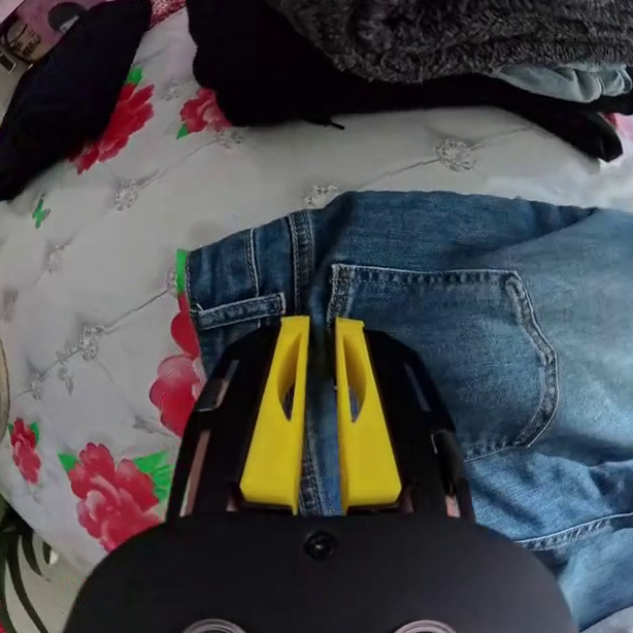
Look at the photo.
- range to the point at column 105, row 343: 20 cm
- measured depth of the point at column 137, row 348: 20 cm
- camera depth of the point at column 193, row 205: 20 cm
- measured depth of the point at column 419, row 136: 19 cm
- the point at column 93, row 315 vs the point at column 253, row 523 nearer camera: the point at column 253, row 523
- depth reading for the point at column 173, row 287: 20 cm
